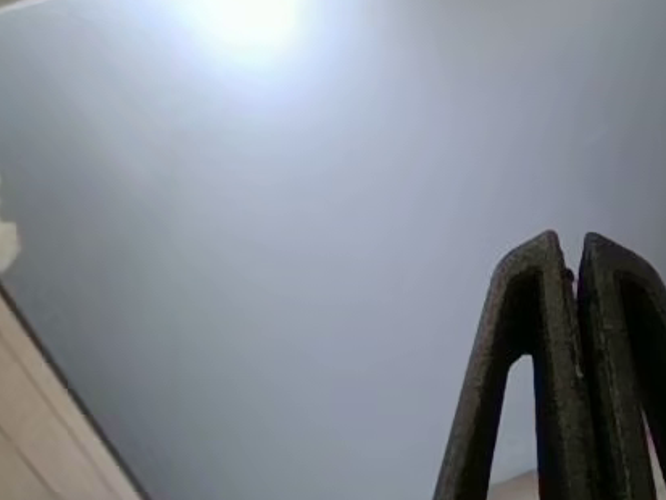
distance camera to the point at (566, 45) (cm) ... 83
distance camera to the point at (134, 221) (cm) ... 82
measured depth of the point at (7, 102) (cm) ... 73
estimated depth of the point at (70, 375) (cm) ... 90
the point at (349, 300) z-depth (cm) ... 94
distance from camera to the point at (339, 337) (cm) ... 97
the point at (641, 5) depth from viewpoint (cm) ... 82
